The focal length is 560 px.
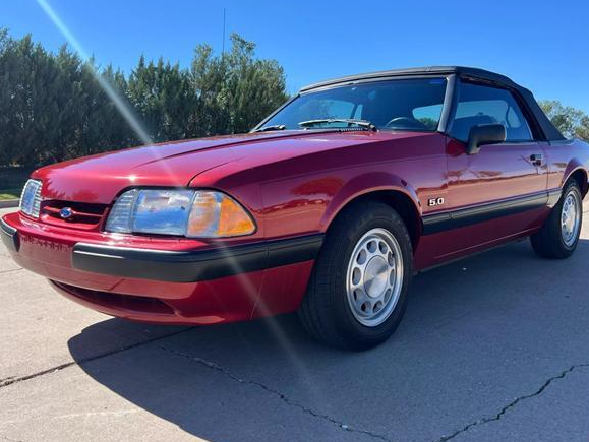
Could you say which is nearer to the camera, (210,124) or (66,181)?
(66,181)

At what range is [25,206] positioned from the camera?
3.10m

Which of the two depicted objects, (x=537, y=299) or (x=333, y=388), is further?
(x=537, y=299)

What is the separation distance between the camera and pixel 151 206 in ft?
7.93

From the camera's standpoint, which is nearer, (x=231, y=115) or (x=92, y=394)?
(x=92, y=394)

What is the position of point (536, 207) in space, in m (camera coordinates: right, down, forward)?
(1.95, -0.11, 4.49)

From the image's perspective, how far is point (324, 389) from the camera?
8.35ft

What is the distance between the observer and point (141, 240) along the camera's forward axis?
7.77 feet

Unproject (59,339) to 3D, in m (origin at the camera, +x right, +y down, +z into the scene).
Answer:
(-1.33, 0.68, 3.17)

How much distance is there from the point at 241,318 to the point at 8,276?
302 centimetres

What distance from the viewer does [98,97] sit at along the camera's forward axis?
19.0 m

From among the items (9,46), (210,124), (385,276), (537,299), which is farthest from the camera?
(210,124)

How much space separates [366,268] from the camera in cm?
296

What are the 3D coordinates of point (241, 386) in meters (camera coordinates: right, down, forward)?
(-0.25, 0.77, 2.59)

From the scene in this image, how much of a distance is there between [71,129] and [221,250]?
699 inches

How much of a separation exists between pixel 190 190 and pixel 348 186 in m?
0.80

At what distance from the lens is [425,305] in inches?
150

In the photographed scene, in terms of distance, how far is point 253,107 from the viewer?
2413 cm

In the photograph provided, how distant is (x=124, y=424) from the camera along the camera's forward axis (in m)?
2.26

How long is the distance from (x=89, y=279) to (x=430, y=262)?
2030 millimetres

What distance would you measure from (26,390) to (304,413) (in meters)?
1.28

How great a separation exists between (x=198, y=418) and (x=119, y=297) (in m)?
0.69

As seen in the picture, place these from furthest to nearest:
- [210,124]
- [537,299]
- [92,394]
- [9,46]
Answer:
[210,124] > [9,46] > [537,299] > [92,394]
